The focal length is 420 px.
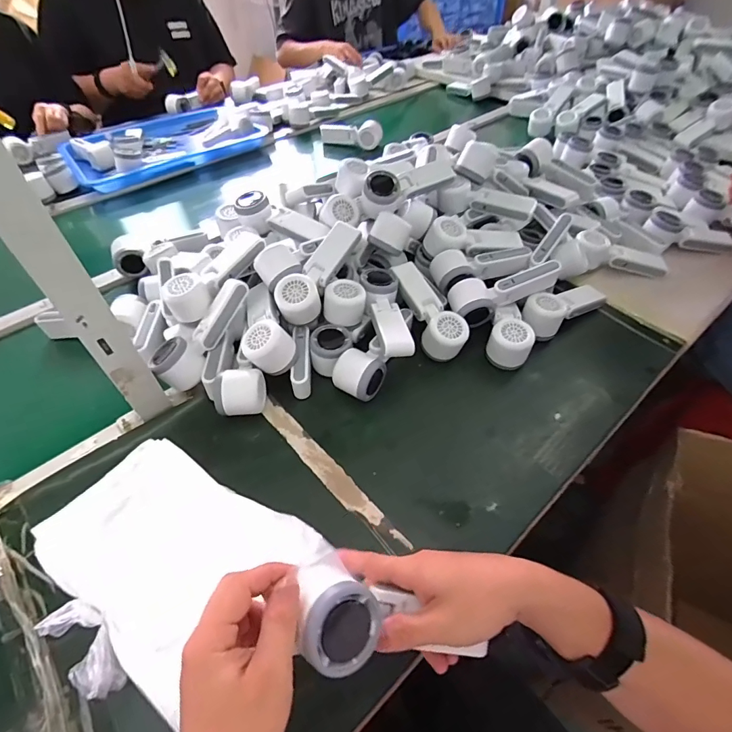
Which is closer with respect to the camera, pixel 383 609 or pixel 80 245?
pixel 383 609

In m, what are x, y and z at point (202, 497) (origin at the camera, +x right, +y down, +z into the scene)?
(-0.170, 0.137, 0.434)

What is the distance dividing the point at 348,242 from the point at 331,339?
0.145 meters

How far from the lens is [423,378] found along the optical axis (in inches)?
24.06

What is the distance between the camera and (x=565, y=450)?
20.52 inches

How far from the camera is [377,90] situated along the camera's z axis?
1.382 meters

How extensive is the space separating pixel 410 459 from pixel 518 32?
1558mm

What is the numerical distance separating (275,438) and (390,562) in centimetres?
24.7

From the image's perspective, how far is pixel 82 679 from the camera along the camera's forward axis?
0.366 m

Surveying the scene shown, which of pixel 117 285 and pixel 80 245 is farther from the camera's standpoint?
pixel 80 245

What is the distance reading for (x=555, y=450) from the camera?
520 mm

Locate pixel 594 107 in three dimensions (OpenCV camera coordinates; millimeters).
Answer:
(580, -656, 1064)

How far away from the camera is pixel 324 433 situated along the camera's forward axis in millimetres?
540

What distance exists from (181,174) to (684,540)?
1440mm

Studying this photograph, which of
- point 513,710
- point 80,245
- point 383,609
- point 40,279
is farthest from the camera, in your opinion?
point 80,245

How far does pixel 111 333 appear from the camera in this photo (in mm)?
445

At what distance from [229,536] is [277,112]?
121.4 centimetres

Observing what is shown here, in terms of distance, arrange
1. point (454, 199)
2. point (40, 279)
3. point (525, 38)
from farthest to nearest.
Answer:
point (525, 38)
point (454, 199)
point (40, 279)

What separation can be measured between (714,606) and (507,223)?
0.975 metres

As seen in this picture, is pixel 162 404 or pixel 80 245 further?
pixel 80 245

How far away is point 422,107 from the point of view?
5.139ft

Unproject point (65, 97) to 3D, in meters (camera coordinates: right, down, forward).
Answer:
(-1.022, -0.913, 1.426)

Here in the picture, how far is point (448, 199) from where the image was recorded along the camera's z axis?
0.744 m
